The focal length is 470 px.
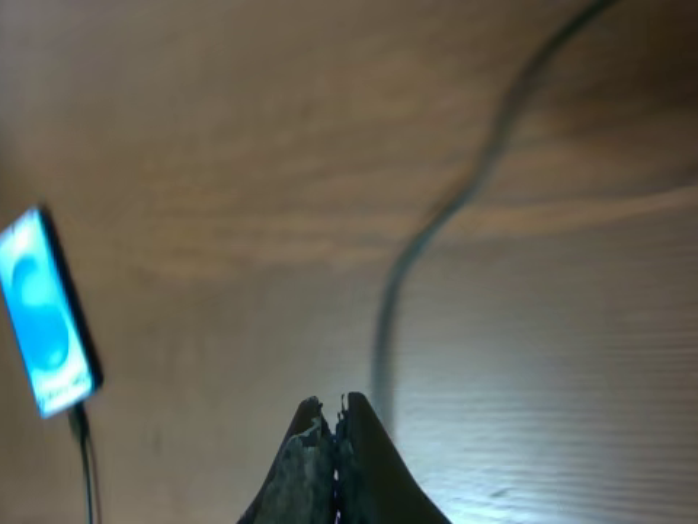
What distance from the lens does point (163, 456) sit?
12.99 inches

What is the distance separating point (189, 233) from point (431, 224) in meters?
0.165

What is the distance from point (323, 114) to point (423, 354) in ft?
0.500

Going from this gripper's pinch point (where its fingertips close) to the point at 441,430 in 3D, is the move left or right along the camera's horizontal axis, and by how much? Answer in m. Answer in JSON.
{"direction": "right", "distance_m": 0.056}

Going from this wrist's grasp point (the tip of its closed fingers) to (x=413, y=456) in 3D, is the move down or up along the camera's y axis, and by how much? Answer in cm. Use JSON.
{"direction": "down", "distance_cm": 7.4}

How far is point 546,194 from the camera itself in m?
0.242

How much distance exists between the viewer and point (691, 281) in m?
0.221

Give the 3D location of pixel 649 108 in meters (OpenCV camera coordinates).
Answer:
(0.139, -0.071, 0.226)

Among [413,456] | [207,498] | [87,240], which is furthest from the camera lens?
[87,240]

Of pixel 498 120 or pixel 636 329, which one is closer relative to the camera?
pixel 636 329

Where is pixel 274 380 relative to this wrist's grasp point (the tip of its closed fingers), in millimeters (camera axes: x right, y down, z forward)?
(-42, 41, 203)

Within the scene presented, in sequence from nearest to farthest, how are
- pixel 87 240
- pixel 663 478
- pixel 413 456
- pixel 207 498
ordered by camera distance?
pixel 663 478 < pixel 413 456 < pixel 207 498 < pixel 87 240

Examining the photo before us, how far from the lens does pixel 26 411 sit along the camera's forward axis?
1.255 ft

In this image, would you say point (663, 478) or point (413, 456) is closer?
point (663, 478)

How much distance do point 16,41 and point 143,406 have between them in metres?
0.329

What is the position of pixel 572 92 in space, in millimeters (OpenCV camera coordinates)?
(110, -83, 238)

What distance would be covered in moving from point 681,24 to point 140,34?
33.0 cm

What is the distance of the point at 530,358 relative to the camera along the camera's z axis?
245 mm

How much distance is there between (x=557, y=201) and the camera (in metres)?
0.240

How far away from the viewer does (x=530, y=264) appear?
9.64 inches

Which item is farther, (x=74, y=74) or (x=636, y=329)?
(x=74, y=74)

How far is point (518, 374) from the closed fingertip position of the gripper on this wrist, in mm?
180

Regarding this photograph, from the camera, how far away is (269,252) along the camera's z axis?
0.298 metres

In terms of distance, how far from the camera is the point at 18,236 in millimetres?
372

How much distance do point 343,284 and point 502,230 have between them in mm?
93

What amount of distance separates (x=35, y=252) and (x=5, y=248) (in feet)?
0.133

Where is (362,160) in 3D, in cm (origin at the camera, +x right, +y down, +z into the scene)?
(0.8, -5.9, 27.6)
